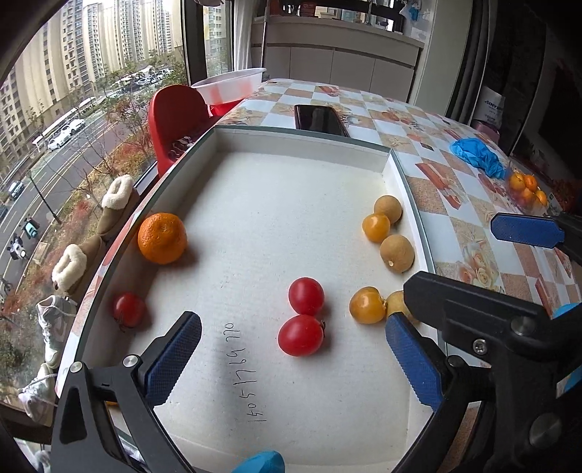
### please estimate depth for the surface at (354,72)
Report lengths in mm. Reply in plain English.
Measured from the camera, the surface at (354,72) is 1147 mm away.

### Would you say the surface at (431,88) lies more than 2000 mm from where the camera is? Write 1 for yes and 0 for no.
0

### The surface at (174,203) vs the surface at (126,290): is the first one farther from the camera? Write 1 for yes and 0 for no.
1

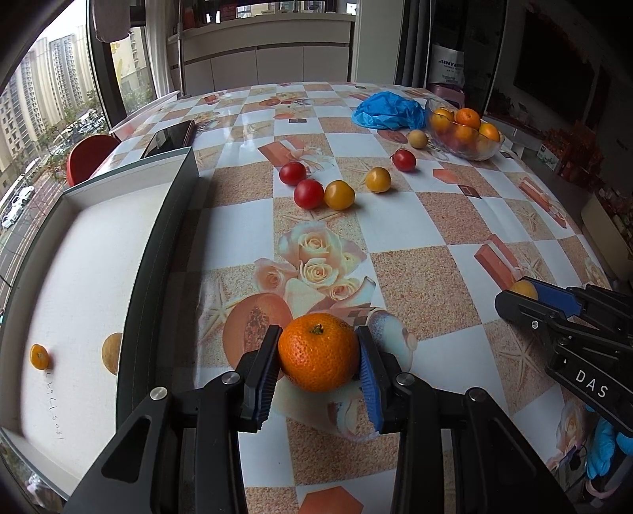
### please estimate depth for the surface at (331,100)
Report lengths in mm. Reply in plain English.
Measured from the camera, the surface at (331,100) is 379 mm away.

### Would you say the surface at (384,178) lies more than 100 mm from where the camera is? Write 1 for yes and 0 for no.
1

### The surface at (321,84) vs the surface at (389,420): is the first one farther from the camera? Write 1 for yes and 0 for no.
1

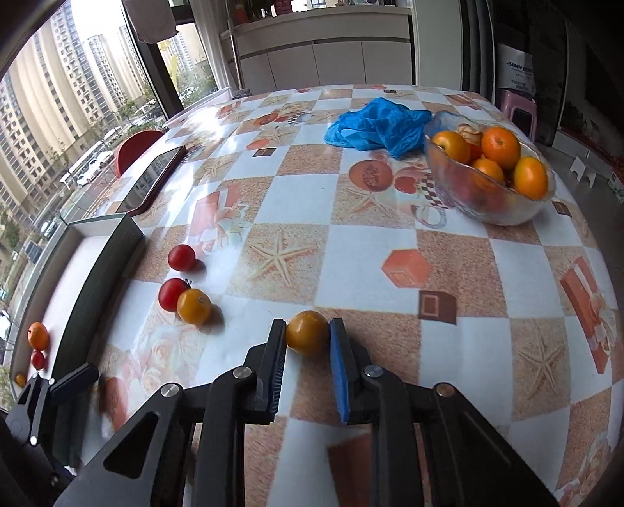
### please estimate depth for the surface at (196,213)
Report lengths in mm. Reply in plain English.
Measured from the camera, the surface at (196,213) is 219 mm away.

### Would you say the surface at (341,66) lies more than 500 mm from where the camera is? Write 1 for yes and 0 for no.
1

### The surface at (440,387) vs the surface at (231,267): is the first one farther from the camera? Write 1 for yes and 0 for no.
0

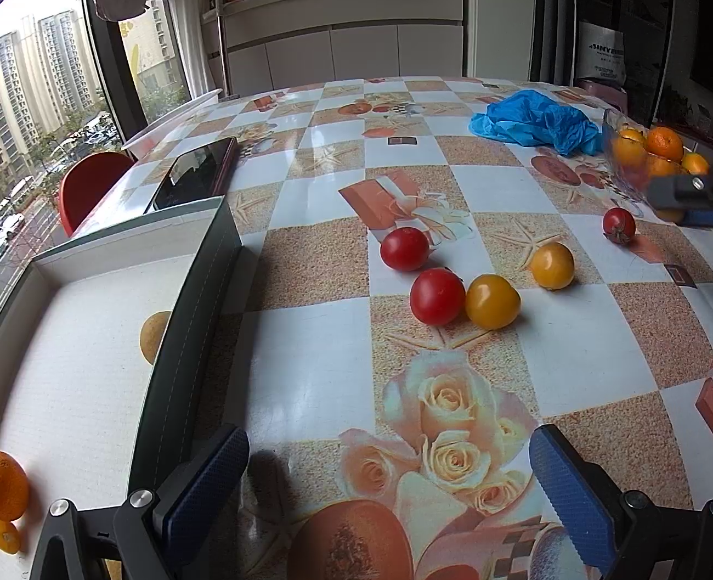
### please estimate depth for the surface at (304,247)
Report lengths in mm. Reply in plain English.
Measured from the camera, the surface at (304,247) is 193 mm away.

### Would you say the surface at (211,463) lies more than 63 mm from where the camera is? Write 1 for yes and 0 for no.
1

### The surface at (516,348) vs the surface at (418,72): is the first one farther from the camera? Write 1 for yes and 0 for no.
0

